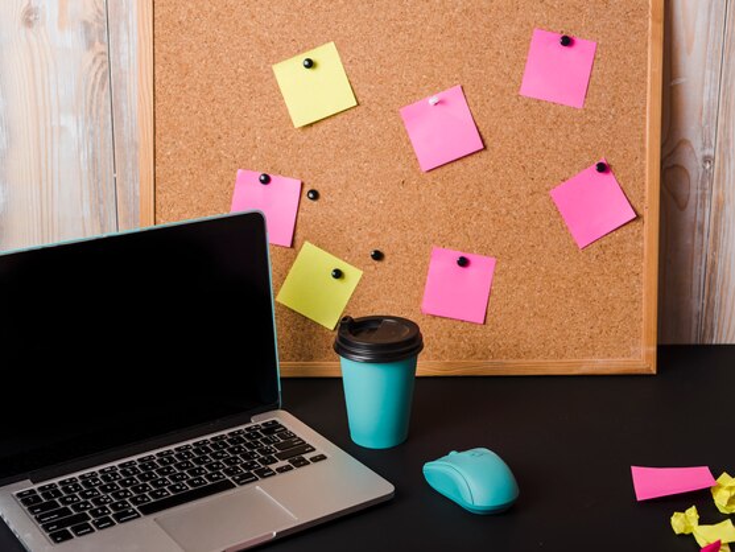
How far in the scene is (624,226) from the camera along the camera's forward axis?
115cm

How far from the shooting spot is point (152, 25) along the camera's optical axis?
1127 mm

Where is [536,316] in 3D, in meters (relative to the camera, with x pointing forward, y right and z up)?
(1.16, 0.19, -0.05)

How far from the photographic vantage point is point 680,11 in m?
1.15

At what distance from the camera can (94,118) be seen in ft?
3.90

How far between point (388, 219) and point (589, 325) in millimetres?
260

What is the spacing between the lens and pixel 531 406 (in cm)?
110

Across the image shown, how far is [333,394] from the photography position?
1.14 m

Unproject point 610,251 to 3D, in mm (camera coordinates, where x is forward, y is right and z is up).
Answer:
(1151, 275, 28)

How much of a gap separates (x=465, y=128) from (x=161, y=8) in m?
0.36

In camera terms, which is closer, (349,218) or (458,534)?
(458,534)

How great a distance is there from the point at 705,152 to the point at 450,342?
375mm

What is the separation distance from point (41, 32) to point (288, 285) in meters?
0.40

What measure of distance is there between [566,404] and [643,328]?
0.47 ft

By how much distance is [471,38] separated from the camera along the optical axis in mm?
1119

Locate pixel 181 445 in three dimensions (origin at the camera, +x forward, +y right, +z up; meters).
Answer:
(0.98, -0.18, -0.16)

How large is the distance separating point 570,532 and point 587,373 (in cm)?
34

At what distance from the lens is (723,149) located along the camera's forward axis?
1193 mm

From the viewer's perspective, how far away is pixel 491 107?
3.71 feet

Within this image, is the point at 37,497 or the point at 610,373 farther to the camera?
the point at 610,373
